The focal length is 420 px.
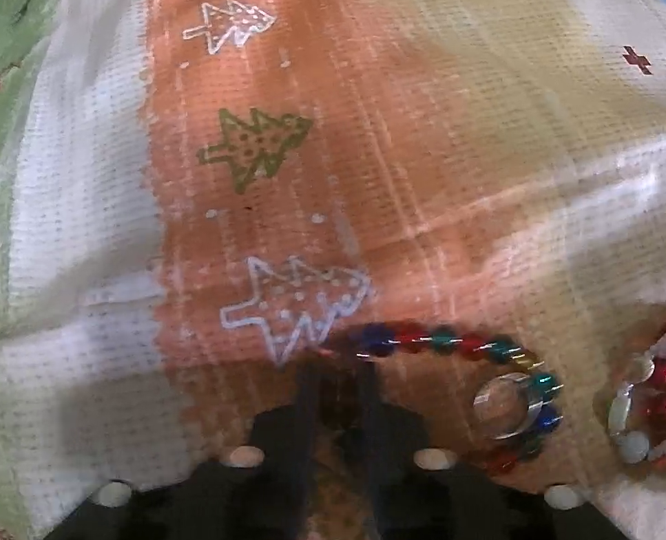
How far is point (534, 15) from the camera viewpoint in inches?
6.29

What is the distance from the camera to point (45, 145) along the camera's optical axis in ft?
0.479

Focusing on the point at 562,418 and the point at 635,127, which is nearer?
the point at 562,418

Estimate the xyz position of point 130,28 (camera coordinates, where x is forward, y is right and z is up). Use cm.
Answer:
(16.7, -10.0, 12.0)

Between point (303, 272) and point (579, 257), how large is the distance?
0.088m

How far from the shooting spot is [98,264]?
126mm

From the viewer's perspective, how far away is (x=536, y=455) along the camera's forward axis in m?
0.106

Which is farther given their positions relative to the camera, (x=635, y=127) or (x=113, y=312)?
(x=635, y=127)

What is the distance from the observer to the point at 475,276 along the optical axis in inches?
4.59

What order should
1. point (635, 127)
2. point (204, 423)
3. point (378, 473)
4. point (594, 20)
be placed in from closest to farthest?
point (378, 473) < point (204, 423) < point (635, 127) < point (594, 20)

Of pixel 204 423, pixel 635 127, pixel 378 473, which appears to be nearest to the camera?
pixel 378 473

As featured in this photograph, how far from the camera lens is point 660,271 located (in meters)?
0.120

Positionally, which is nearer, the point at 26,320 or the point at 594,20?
the point at 26,320

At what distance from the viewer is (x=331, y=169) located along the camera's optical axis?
0.447 feet

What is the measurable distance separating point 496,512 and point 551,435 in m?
0.061

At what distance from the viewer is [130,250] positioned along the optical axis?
12.8 centimetres

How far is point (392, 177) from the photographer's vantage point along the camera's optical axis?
13.2cm

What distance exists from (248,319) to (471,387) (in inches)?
2.59

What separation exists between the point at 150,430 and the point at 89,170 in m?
0.101

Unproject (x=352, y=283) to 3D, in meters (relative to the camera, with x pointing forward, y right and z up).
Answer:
(0.113, 0.005, -0.004)

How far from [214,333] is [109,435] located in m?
0.045

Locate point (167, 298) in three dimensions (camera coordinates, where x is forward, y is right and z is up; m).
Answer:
(0.112, -0.046, -0.008)

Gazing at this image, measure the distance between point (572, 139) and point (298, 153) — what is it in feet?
0.322
